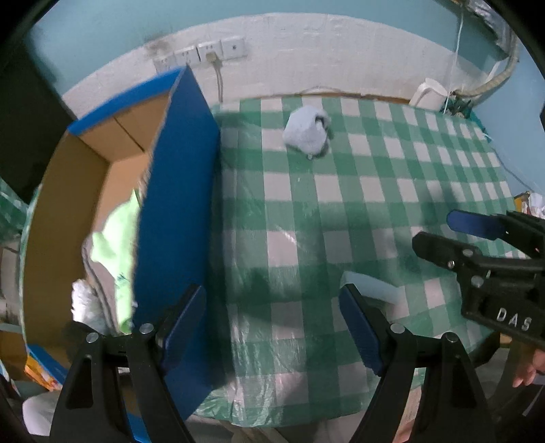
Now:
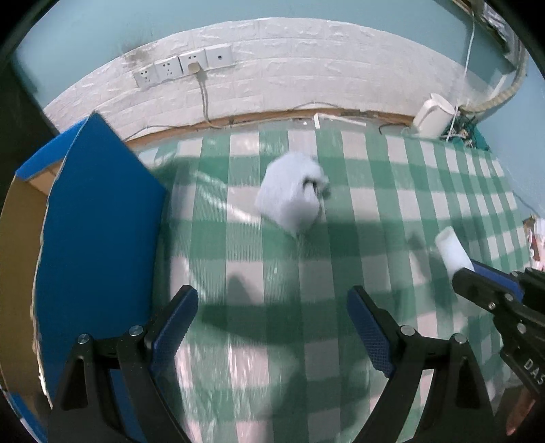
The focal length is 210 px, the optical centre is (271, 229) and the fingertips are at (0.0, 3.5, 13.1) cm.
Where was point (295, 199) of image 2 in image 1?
[310, 128]
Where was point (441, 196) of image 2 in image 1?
[422, 145]
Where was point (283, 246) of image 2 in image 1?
[303, 165]
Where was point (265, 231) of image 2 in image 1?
[290, 156]
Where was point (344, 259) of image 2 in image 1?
[347, 177]
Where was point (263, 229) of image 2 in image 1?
[288, 155]
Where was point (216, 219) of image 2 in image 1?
[255, 148]
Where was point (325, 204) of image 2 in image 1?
[330, 141]
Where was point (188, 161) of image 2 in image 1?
[231, 114]
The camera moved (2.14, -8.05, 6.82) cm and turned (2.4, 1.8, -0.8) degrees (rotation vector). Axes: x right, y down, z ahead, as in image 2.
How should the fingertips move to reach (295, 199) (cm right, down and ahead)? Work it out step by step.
Same point in image 1: (310, 128)
Lens distortion: too large to triangulate
Estimated depth ≈ 14.8 cm
Right of the camera = (x - centre x) × depth / focal length = (295 - 271) × 14.8 / 210 = 1.7 cm
Down from the camera = (y - centre y) × depth / focal length = (199 - 229) × 14.8 / 210 = -2.1 cm
From the fingertips = (right, down, depth) - fingertips = (1.7, -2.1, 14.8) - (0.0, 3.5, 13.1) = (1.7, -5.6, 1.7) cm
Between the fingers? no
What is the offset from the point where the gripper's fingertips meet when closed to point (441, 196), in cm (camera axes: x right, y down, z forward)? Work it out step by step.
Same point in image 1: (422, 145)
Lens distortion: too large to triangulate
Estimated depth ≈ 20.2 cm
Right of the camera ≈ 22.1 cm
Down from the camera ≈ -4.3 cm
From the fingertips = (right, down, depth) - fingertips = (22.1, -4.3, 20.2) - (0.0, 3.5, 13.1) = (22.1, -7.8, 7.1) cm
Between the fingers? no
